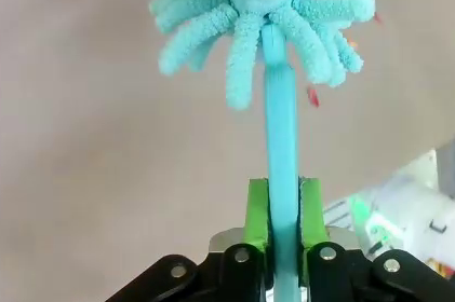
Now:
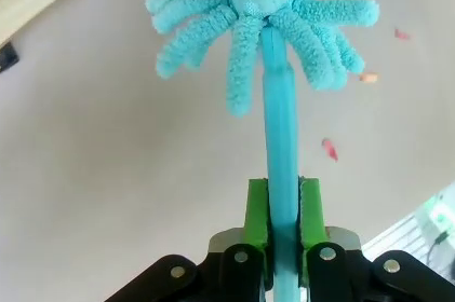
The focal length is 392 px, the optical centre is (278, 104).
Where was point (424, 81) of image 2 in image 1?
[387, 64]
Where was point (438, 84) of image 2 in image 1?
[397, 71]
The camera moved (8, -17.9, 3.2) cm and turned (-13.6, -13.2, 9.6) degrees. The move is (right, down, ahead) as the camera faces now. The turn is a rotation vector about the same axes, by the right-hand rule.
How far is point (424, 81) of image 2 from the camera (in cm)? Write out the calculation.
Match in image 1: (387, 64)
Lens distortion: too large to triangulate
Depth ≈ 41.6 cm
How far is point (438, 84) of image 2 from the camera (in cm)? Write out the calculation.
Match in image 1: (397, 71)
Lens distortion: too large to triangulate
Depth ≈ 42.3 cm
